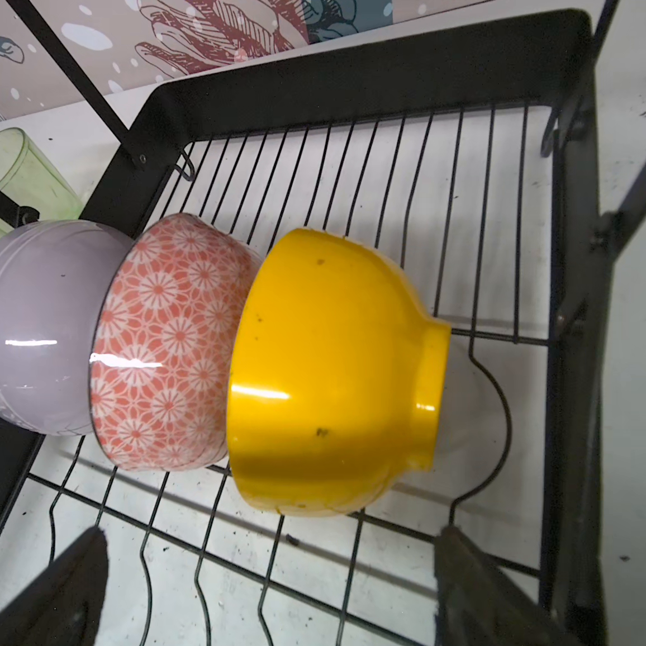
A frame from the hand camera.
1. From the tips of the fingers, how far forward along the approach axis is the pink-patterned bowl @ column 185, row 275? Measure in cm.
7.3 cm.
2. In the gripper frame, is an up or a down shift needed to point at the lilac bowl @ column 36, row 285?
Up.
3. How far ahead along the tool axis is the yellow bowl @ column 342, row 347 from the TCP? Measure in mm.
37 mm.
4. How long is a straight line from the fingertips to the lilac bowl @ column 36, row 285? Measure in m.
0.144 m.
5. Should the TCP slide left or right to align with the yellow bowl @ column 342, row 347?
Right.
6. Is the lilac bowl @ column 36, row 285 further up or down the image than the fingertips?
Up.
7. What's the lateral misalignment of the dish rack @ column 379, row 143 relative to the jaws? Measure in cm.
8.0 cm right.
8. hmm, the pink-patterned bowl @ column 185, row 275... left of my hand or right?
Left.
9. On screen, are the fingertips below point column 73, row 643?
No.
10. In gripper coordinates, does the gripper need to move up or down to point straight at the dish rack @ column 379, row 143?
Up.
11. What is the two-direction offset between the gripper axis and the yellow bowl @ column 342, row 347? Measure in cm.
2.3 cm right and 3.2 cm up.
